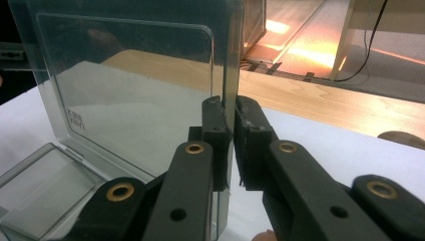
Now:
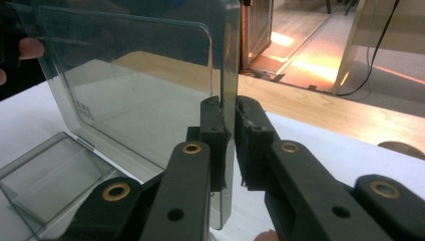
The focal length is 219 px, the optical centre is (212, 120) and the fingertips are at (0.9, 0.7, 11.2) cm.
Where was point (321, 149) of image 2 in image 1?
[319, 144]
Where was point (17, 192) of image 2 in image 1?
[7, 208]
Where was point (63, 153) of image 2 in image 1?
[51, 165]
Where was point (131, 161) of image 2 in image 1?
[122, 170]
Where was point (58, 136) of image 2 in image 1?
[46, 147]
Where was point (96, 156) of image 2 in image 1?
[85, 167]
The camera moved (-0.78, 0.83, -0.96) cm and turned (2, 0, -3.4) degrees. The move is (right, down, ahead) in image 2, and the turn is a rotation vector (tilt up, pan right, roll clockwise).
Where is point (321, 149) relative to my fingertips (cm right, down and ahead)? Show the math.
In image 1: (319, 144)
Lens distortion: small
Corrected for the turn = (319, 144) rotated by (-2, 0, 3.4) degrees = (318, 158)
Parallax in y = 158 - 149 = 9 px, too small to triangulate
Estimated depth: about 22.8 cm
Right of the camera: about 11.5 cm
Down from the camera: about 3.0 cm
Offset = (right, down, depth) - fingertips = (11.5, 3.0, 22.8) - (0.9, 0.7, 11.2) = (10.6, 2.3, 11.6) cm
Between the fingers? no
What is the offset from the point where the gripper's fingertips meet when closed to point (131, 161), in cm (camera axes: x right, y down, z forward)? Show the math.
In image 1: (122, 170)
Lens distortion: small
Corrected for the turn = (122, 170) rotated by (-2, 0, 3.4) degrees = (118, 173)
Parallax in x = 118 - 131 = -13 px
Pixels from centre = 118 - 212 = -94 px
Depth = (focal length * move right - pixels from centre * move ahead) / parallax = (219 * (-0.78) - (-94) * (-0.96)) / (-13) = (-170.82 - 90.24) / (-13) = -261.06 / (-13) = 20.1 cm
Right of the camera = (x - centre x) * depth / focal length = (131 - 212) * 20.1 / 219 = -7.4 cm
Down from the camera = (y - centre y) * depth / focal length = (161 - 120) * 20.1 / 219 = 3.8 cm
Offset = (right, down, depth) - fingertips = (-7.4, 3.8, 20.1) - (0.9, 0.7, 11.2) = (-8.3, 3.1, 8.9) cm
Between the fingers? no
